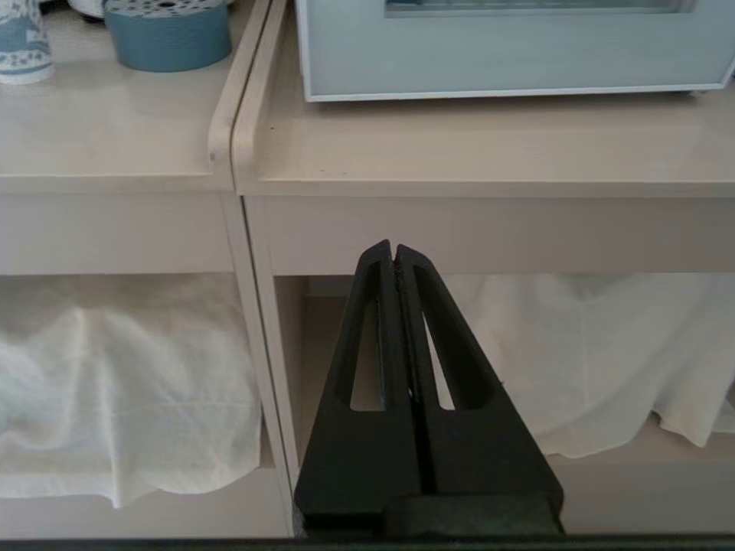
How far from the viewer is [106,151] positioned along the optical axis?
0.369 meters

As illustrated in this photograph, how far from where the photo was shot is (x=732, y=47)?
0.434 meters

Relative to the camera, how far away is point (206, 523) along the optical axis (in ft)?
2.498

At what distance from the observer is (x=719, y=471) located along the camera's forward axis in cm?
76.6

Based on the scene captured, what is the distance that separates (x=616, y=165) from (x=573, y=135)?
0.157 ft

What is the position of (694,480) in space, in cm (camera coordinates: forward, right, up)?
(77.9, 50.2, -31.6)

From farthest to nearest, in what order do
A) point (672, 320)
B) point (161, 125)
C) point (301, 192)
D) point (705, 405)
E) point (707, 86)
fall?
point (705, 405) > point (672, 320) > point (707, 86) > point (161, 125) > point (301, 192)

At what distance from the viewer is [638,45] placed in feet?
1.394

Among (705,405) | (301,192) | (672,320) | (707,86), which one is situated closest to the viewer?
(301,192)

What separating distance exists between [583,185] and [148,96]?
372mm

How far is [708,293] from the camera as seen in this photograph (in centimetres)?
60.9

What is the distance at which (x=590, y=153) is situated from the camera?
39.9cm

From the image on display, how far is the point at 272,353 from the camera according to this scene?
20.15 inches

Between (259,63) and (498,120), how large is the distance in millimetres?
212

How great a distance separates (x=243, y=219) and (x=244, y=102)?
88mm

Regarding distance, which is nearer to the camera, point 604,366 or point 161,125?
point 161,125

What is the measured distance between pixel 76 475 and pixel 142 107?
53.4 centimetres

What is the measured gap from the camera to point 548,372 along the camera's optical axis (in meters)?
0.680

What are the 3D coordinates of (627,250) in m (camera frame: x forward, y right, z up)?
(0.429, 0.219, 0.021)

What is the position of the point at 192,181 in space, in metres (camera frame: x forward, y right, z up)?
(0.355, -0.126, 0.067)

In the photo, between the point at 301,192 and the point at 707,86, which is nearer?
the point at 301,192

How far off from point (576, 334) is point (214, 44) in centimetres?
54.2

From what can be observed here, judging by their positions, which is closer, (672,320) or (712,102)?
(712,102)
